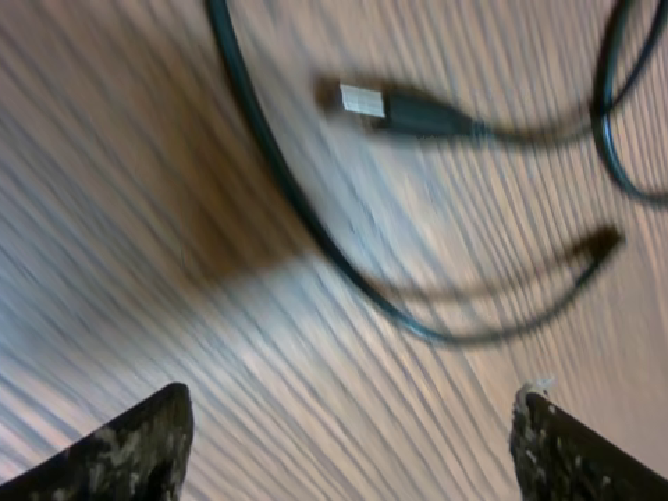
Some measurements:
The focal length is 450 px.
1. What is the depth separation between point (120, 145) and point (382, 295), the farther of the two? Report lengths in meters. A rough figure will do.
Close to 0.04 m.
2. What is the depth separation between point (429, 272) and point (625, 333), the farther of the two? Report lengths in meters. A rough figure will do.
Close to 0.06 m.
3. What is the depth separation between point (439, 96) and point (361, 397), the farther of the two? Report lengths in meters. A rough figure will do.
Close to 0.03 m.
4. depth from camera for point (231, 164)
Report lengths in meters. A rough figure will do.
Somewhere near 0.12 m.
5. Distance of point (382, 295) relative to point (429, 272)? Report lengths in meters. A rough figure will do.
It's about 0.02 m.
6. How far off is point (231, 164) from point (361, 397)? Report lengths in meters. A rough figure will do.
Around 0.10 m, point to point.
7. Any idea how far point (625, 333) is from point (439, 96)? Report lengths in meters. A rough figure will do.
Around 0.17 m, point to point.
